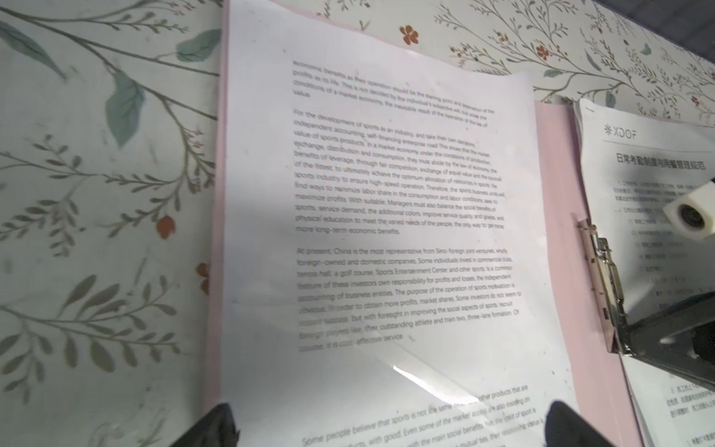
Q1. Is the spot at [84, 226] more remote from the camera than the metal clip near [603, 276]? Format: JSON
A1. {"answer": false}

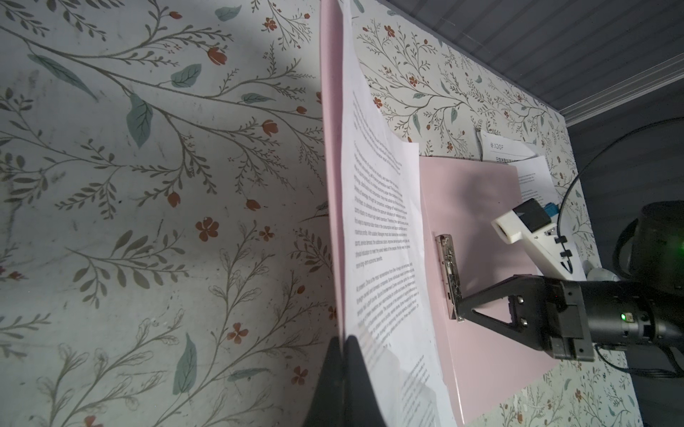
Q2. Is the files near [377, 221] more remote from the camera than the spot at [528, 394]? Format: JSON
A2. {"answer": false}

